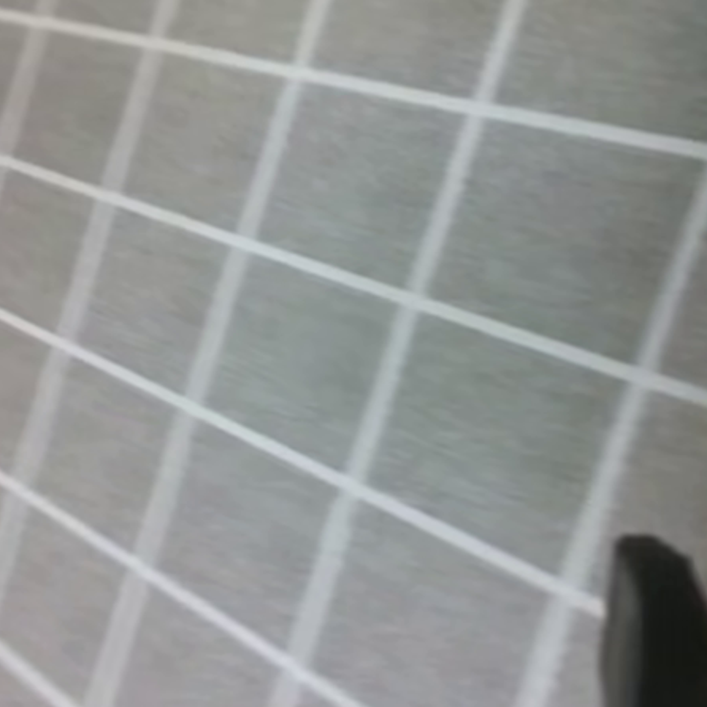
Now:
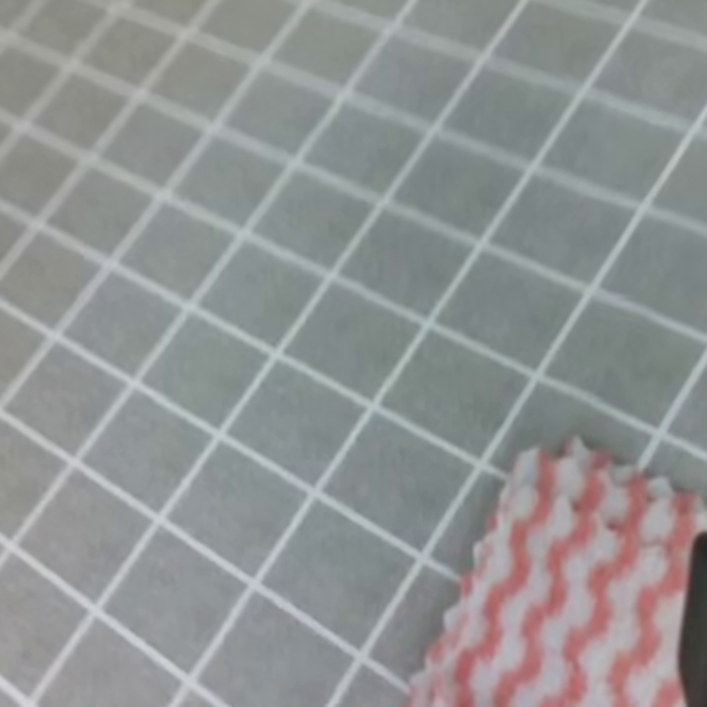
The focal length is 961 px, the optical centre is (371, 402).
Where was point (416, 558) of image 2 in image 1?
[634, 375]
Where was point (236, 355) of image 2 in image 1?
[260, 108]
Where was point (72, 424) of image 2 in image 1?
[71, 291]
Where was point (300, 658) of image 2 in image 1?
[468, 593]
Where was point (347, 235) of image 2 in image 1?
out of view
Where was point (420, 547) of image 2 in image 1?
[639, 352]
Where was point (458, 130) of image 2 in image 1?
out of view
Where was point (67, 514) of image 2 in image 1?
[94, 426]
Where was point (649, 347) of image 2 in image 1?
out of view
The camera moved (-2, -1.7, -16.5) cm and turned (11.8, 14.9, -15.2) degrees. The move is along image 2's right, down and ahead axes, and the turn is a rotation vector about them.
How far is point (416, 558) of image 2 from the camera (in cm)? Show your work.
Same point in image 1: (634, 375)
Lens distortion: small
Without the rotation = (634, 375) rotated by (-11.8, -14.9, 15.2) degrees = (354, 608)
Disparity in x = 354 - 416 = -62 px
Pixels from centre = 354 - 371 = -17 px
Depth = (focal length * move right - pixels from centre * move ahead) / disparity = (961 * (-2) - (-17) * (-16.5)) / (-62) = (-1922 - 280.5) / (-62) = -2202.5 / (-62) = 35.5 cm
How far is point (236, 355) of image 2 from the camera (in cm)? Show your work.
Same point in image 1: (260, 108)
Lens distortion: small
Without the rotation = (260, 108) rotated by (-11.8, -14.9, 15.2) degrees = (64, 251)
Disparity in x = 64 - 236 = -172 px
Pixels from centre = 64 - 371 = -307 px
Depth = (focal length * move right - pixels from centre * move ahead) / disparity = (961 * (-2) - (-307) * (-16.5)) / (-172) = (-1922 - 5065.5) / (-172) = -6987.5 / (-172) = 40.6 cm
